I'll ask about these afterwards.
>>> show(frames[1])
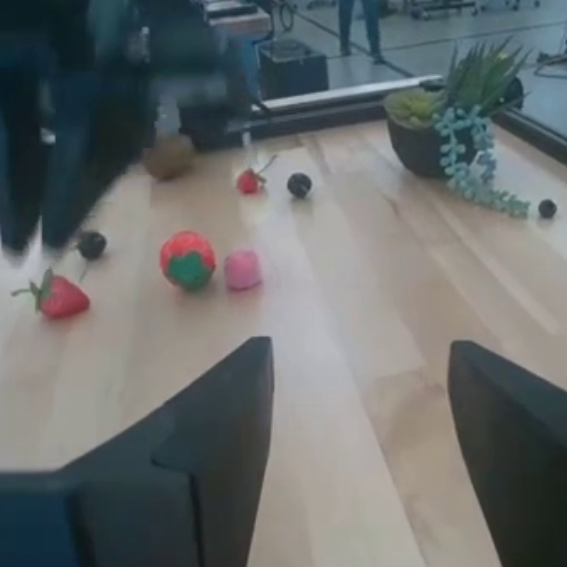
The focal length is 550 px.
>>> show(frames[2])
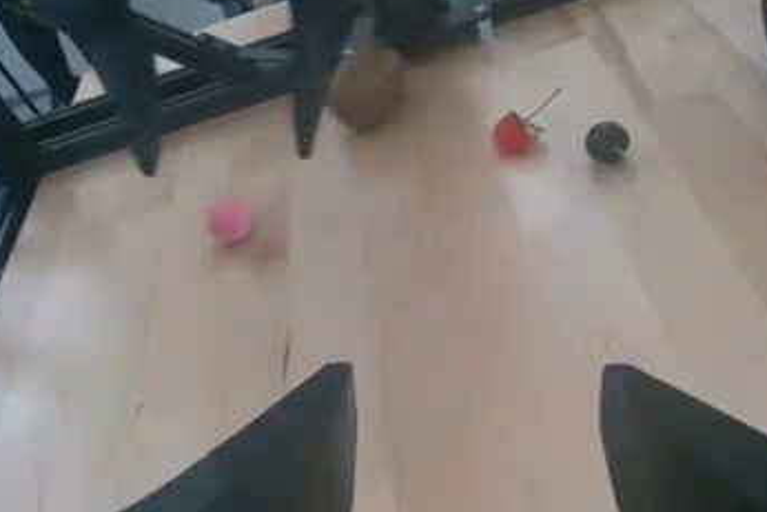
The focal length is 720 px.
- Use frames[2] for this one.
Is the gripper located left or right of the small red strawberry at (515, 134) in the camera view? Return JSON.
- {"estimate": "left"}
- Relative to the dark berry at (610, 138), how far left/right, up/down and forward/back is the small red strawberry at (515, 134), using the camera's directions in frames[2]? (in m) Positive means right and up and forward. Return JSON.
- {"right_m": -0.049, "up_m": 0.010, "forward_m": 0.037}
